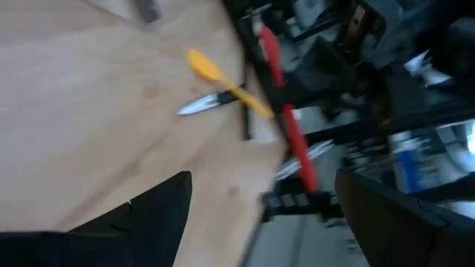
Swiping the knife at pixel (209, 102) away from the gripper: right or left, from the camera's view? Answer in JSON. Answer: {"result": "left"}
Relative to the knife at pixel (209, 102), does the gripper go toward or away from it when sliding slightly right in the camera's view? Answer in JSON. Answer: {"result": "away from"}
